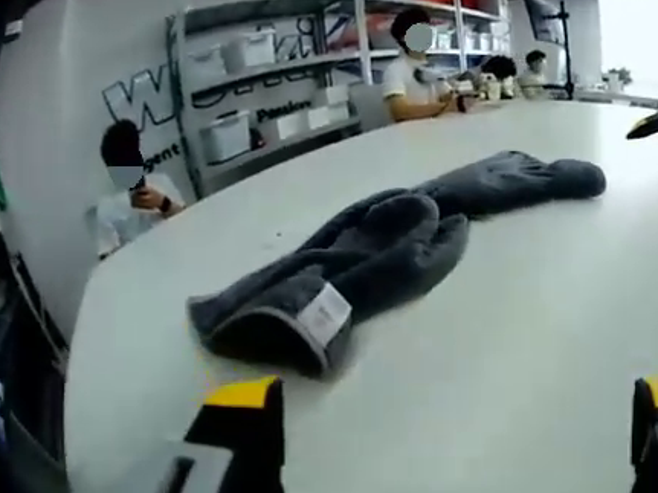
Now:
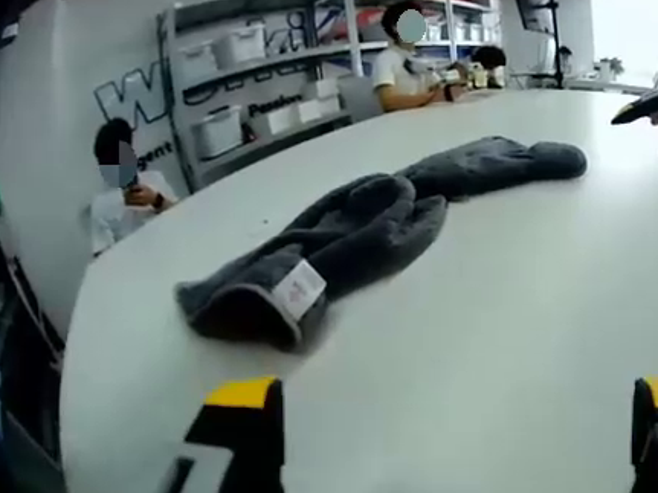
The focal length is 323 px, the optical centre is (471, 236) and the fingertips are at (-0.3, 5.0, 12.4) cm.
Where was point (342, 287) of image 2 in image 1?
[366, 311]
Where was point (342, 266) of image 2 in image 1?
[366, 289]
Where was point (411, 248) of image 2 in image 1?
[436, 270]
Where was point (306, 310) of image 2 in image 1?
[332, 336]
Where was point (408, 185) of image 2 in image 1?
[432, 204]
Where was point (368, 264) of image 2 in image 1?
[393, 288]
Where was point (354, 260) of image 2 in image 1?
[378, 282]
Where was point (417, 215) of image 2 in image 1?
[440, 236]
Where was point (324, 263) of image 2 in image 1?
[348, 286]
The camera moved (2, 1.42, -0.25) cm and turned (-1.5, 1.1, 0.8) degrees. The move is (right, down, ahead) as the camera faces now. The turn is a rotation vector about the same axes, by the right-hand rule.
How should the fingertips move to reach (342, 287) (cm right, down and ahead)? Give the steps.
Same point in image 1: (366, 311)
Lens distortion: too large to triangulate
Depth by eye ≈ 28.7 cm
Right of the camera ≈ -12.2 cm
Down from the camera ≈ 4.9 cm
Offset = (right, down, depth) - fingertips = (-12.2, 4.9, 28.7) - (-0.3, 5.0, 12.4) = (-11.9, -0.1, 16.3) cm
Between the fingers? no
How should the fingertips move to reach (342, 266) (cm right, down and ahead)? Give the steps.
Same point in image 1: (366, 289)
Lens distortion: too large to triangulate
Depth by eye ≈ 28.3 cm
Right of the camera ≈ -12.0 cm
Down from the camera ≈ 2.8 cm
Offset = (right, down, depth) - fingertips = (-12.0, 2.8, 28.3) - (-0.3, 5.0, 12.4) = (-11.7, -2.2, 15.9) cm
Between the fingers? no
